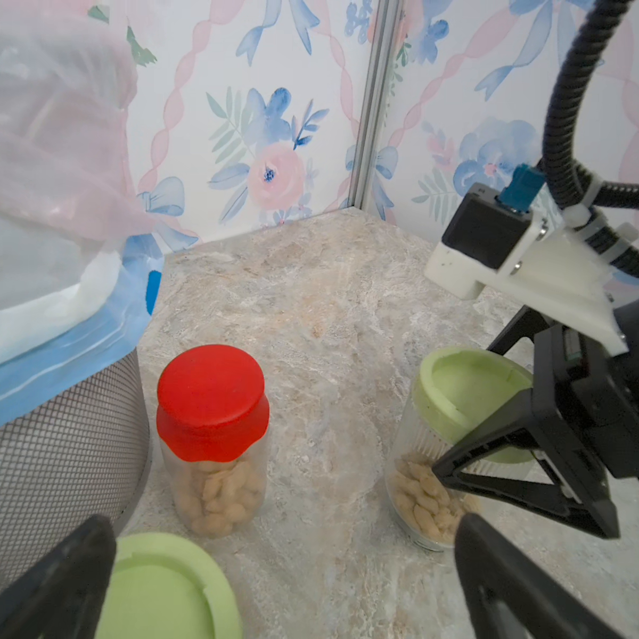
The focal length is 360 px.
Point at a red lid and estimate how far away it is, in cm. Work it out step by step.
Position in the image: (213, 402)
Opposite edges: (212, 344), (212, 460)
Apparent size = 460 - 344 = 116 px
Actual size: about 6.9 cm
Depth = focal length * actual size / apparent size = 360 * 6.9 / 116 = 21.4 cm
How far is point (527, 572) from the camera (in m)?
0.069
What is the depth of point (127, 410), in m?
0.239
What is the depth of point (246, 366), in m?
0.228
